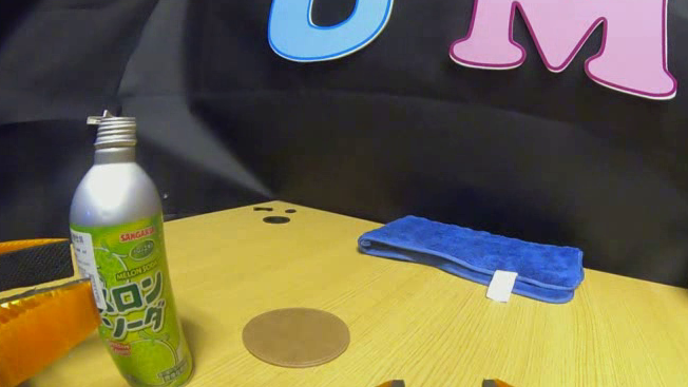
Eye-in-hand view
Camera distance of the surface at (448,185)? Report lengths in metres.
0.608 m or so.
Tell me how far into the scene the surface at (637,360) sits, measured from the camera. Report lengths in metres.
Somewhere near 0.200 m.
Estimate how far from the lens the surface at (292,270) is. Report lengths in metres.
Approximately 0.459 m.
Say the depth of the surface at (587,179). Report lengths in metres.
Around 0.458 m.
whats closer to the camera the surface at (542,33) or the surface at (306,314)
the surface at (306,314)
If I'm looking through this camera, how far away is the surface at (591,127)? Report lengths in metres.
I'd say 0.430 m.
